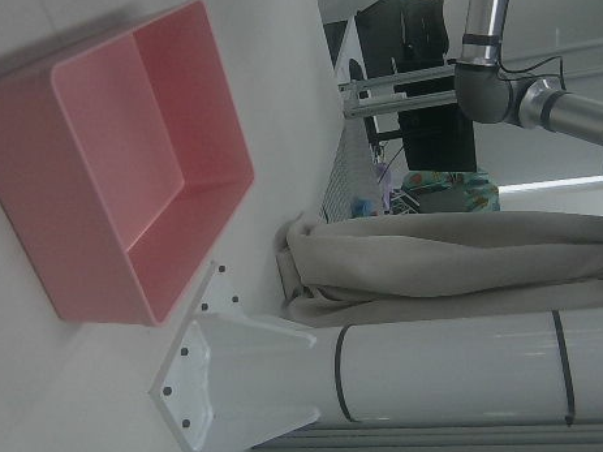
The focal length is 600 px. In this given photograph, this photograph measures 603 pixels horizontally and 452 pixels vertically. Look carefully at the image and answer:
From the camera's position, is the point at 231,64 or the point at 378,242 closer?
the point at 231,64

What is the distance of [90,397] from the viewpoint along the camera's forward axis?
0.596 m

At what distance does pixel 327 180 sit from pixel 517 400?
3.228ft

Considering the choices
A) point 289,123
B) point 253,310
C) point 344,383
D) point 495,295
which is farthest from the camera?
point 289,123

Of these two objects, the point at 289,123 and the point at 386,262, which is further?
the point at 289,123

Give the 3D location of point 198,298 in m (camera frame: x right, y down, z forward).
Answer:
(-0.138, 0.098, 0.815)

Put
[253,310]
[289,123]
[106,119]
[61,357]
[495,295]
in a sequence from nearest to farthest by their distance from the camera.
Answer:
1. [61,357]
2. [106,119]
3. [253,310]
4. [495,295]
5. [289,123]

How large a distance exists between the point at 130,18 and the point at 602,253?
0.869m

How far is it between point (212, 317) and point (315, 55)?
1030 mm

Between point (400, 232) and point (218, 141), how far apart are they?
501 millimetres

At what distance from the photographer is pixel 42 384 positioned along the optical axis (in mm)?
537

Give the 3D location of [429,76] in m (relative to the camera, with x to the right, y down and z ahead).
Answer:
(0.436, -0.513, 2.028)

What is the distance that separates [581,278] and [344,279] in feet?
1.399

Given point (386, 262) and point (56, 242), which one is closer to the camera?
point (56, 242)

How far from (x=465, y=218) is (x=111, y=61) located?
73.1cm

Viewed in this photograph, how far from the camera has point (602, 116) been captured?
117.3cm

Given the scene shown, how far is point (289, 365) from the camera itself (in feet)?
2.498

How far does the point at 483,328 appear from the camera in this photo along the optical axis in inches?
28.40

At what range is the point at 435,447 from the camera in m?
0.835

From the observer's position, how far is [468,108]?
1.342 m

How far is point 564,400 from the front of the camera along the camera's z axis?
668 mm

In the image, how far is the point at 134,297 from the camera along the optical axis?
525 mm

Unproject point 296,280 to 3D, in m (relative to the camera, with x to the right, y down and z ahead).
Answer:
(-0.010, 0.105, 1.155)
